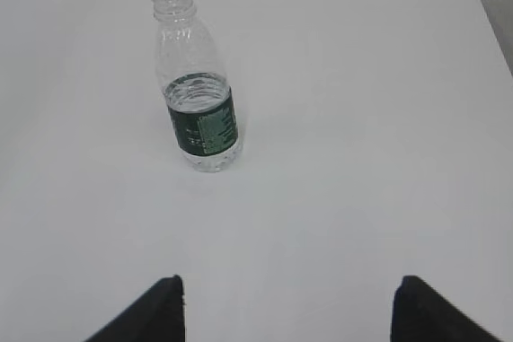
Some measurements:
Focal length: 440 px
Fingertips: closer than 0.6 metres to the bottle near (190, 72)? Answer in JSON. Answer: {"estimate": true}
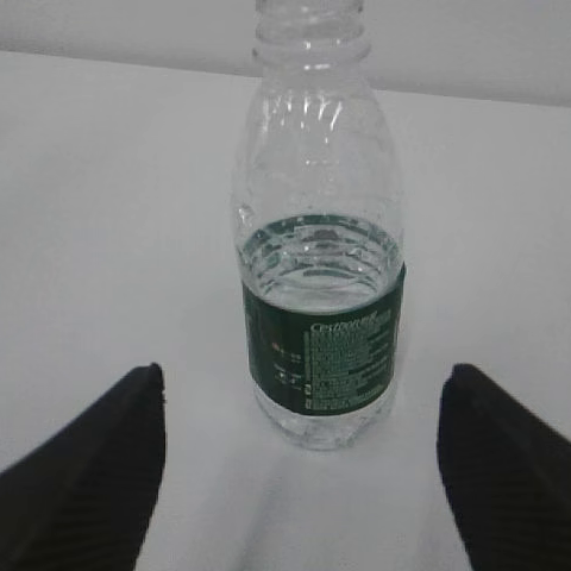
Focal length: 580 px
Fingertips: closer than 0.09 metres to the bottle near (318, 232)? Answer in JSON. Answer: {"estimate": true}
